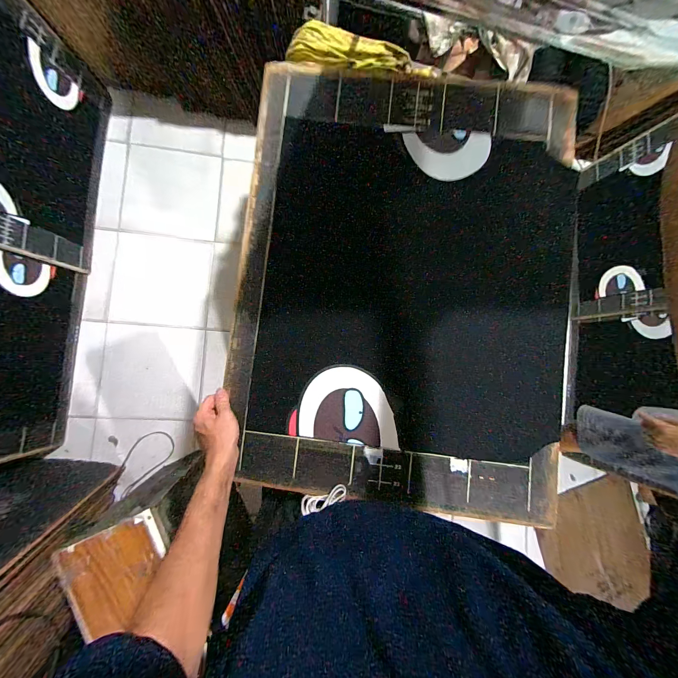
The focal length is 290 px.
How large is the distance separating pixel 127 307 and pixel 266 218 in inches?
42.90

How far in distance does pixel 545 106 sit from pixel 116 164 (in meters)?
1.590

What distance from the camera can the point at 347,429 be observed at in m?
0.511

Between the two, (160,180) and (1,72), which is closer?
(1,72)

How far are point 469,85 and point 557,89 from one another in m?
0.159

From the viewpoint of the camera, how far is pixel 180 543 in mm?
370

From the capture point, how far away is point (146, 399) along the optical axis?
1264 millimetres

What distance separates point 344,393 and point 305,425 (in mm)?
90

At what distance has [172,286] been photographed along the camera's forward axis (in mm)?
1319

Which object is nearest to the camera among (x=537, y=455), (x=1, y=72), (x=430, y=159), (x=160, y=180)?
(x=537, y=455)

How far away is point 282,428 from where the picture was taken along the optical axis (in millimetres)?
517

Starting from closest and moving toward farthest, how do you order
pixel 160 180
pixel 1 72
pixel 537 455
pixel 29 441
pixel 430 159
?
pixel 537 455 < pixel 430 159 < pixel 1 72 < pixel 29 441 < pixel 160 180

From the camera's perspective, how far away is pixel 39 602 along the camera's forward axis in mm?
841

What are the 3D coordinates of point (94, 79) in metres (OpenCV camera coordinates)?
(-0.980, -1.040, 1.152)

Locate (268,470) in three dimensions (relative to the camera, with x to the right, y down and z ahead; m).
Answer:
(-0.124, 0.232, 0.509)

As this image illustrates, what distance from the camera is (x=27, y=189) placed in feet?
3.322

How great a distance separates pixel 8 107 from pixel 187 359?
101.4 cm

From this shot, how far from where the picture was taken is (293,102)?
554 millimetres

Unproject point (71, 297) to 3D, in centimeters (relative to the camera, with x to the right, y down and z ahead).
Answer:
(-111.2, -17.3, 119.1)

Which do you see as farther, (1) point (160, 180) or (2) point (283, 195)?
(1) point (160, 180)

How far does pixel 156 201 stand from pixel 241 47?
0.716 m

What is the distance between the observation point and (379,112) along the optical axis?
0.551 meters
